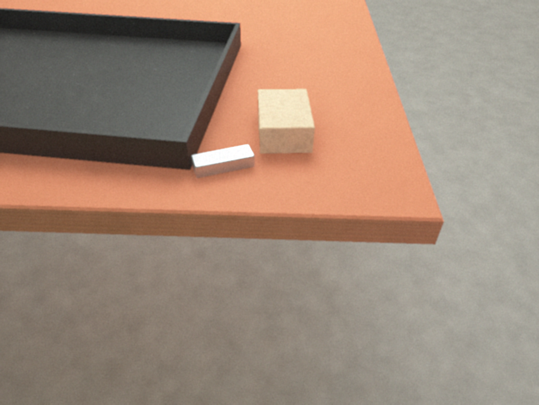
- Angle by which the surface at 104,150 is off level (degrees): 90 degrees
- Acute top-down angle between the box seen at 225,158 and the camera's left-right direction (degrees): 19 degrees
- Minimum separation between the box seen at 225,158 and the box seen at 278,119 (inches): 0.4 in
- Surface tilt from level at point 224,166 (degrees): 89 degrees
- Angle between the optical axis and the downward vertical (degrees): 47 degrees
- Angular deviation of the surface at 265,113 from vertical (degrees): 90 degrees
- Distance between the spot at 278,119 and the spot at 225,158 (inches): 2.4 in
